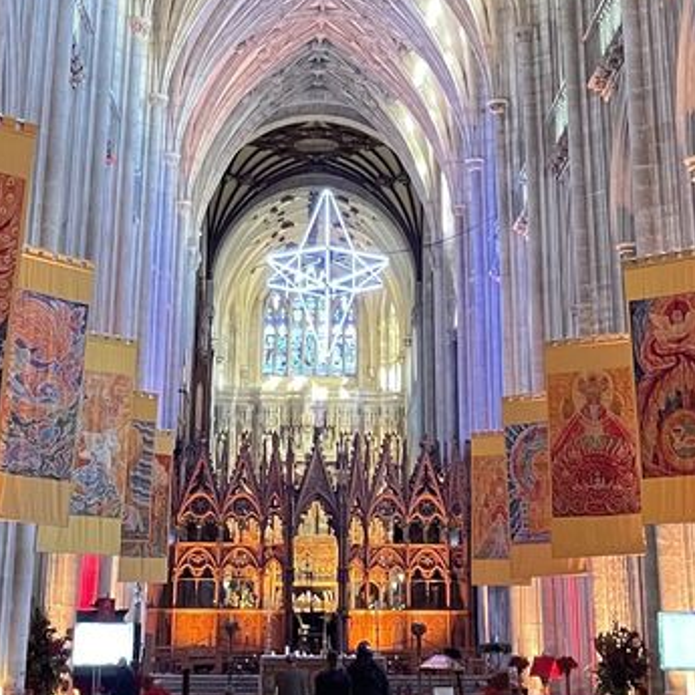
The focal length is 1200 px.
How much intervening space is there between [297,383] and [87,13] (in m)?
38.3

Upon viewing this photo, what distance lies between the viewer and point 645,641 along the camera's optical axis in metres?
18.8

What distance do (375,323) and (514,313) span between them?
2977cm

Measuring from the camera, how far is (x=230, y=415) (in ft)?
194

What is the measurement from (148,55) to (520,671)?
18.7 meters

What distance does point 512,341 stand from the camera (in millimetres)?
30987

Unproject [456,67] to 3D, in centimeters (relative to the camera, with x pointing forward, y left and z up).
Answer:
(3763, -341, 878)

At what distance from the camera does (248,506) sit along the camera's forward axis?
33.0 meters

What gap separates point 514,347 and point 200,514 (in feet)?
31.7

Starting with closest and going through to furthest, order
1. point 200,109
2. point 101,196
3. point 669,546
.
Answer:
point 669,546 < point 101,196 < point 200,109

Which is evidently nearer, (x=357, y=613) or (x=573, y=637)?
(x=573, y=637)

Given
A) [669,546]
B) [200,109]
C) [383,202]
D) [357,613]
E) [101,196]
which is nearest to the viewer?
[669,546]

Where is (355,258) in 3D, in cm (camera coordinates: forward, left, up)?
(4687, -31, 346)

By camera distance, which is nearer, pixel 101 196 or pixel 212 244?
pixel 101 196

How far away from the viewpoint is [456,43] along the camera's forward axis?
37616 millimetres

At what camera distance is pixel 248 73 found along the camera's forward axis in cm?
4318

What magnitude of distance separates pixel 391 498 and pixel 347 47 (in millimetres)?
18266

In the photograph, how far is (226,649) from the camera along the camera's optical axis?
31276 mm

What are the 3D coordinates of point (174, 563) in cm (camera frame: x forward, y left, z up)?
(3259, 469, -582)

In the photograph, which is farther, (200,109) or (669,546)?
(200,109)

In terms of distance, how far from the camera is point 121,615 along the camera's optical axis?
72.8ft

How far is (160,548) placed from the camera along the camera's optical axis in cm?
2211

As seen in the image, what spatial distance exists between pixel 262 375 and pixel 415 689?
108ft
